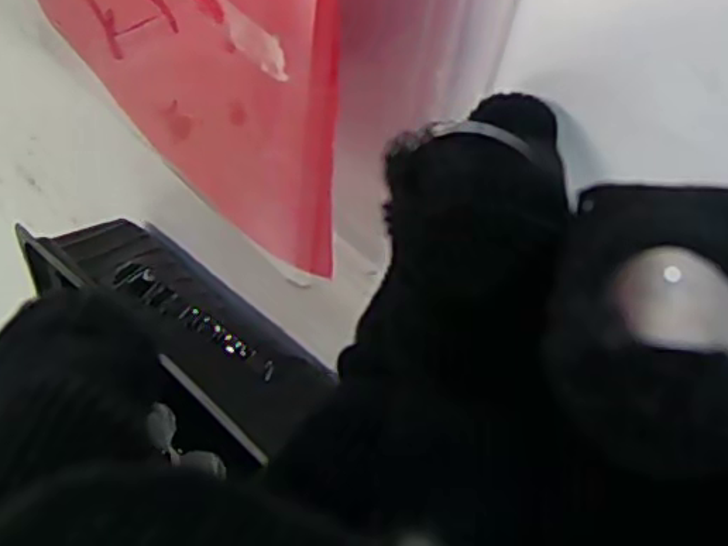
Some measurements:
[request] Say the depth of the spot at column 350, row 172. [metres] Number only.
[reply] 0.19
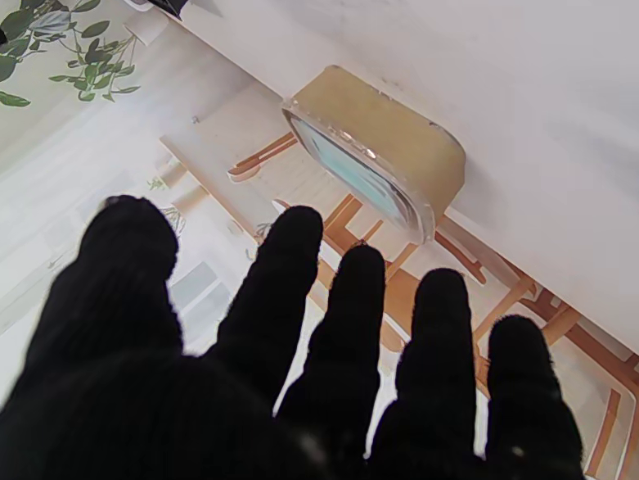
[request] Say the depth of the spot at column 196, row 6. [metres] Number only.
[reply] 0.48
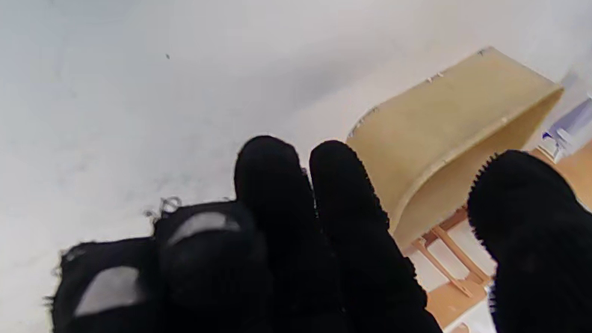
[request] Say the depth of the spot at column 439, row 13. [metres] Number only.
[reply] 0.22
